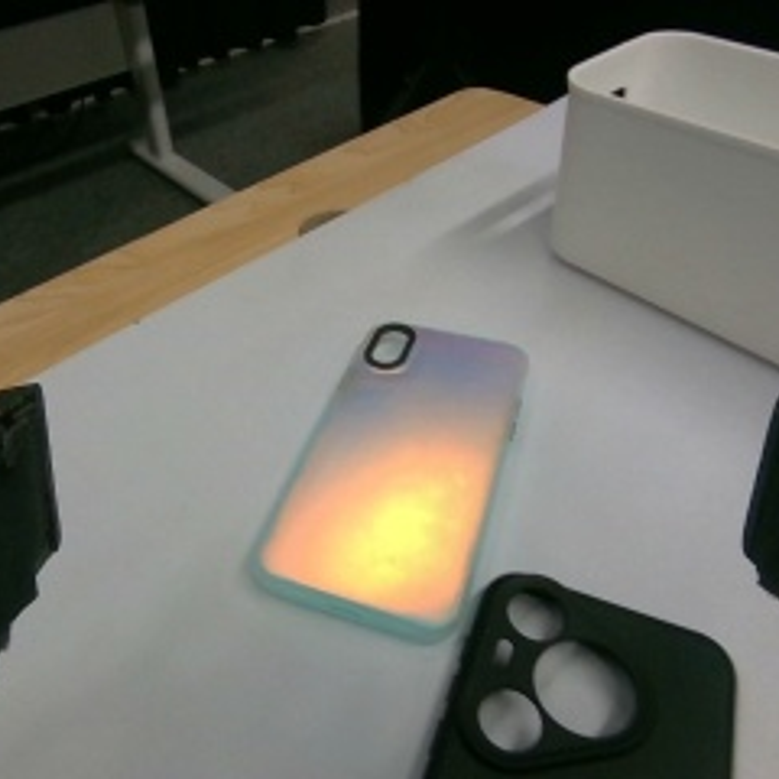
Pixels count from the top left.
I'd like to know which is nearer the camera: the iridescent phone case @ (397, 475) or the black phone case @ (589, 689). the black phone case
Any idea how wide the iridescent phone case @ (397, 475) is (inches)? ~2.8 inches
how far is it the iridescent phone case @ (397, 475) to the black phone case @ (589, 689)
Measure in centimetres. ~9.8 centimetres
